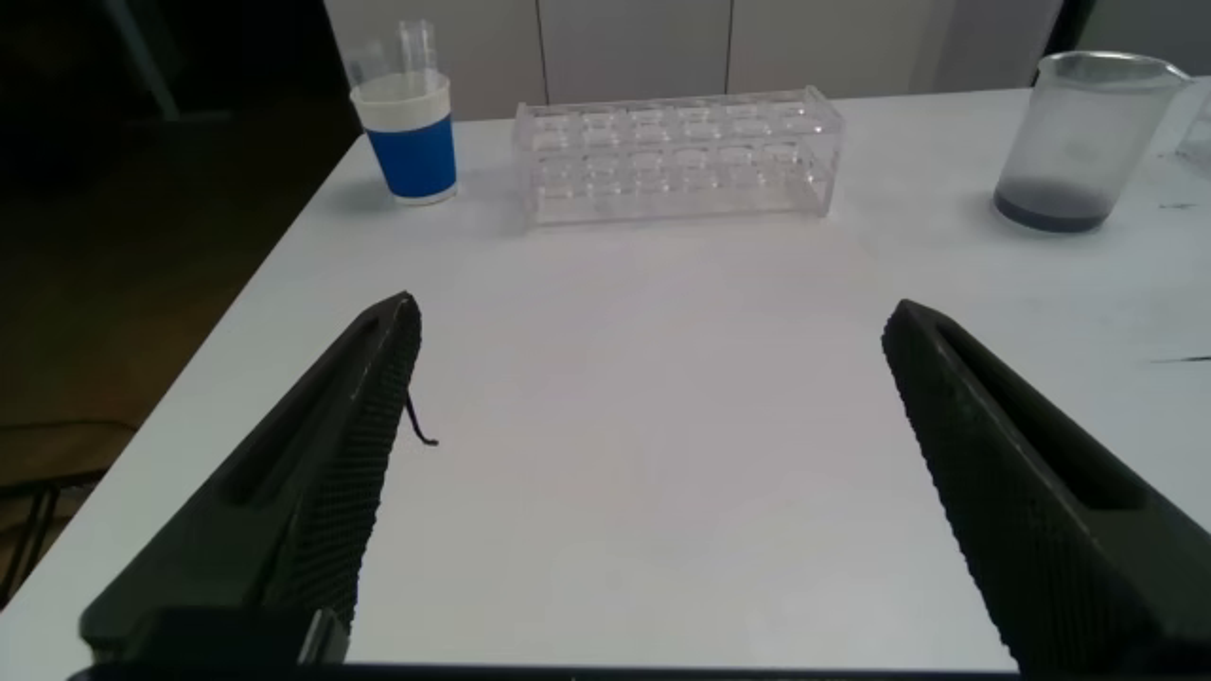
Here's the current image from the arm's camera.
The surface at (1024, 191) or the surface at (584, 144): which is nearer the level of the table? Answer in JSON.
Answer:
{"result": "surface at (1024, 191)"}
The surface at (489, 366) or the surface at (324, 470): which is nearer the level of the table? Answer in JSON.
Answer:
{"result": "surface at (489, 366)"}
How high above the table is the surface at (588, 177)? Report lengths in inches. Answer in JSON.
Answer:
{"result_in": 1.5}
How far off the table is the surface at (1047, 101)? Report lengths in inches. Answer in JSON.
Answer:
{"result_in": 3.4}
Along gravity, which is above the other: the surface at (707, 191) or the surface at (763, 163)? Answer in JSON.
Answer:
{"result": "surface at (763, 163)"}
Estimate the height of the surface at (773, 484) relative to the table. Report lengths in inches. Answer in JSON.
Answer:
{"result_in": 0.0}
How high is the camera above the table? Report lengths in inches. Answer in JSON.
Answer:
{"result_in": 9.7}
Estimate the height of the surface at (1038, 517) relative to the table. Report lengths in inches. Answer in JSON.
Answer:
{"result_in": 7.0}
